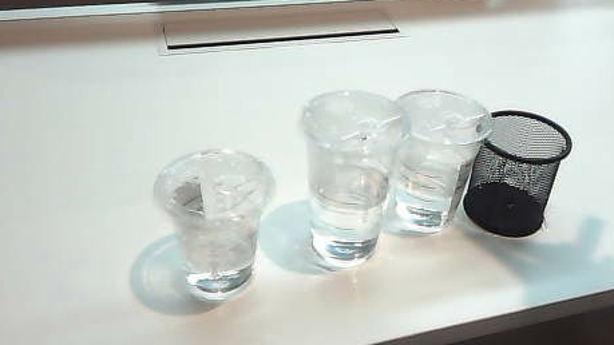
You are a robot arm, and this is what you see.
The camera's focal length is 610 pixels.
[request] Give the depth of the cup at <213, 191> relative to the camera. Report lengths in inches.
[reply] 20.1in
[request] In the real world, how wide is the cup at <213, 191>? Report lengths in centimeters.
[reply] 7.8cm
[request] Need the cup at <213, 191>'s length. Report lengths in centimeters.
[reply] 12.1cm
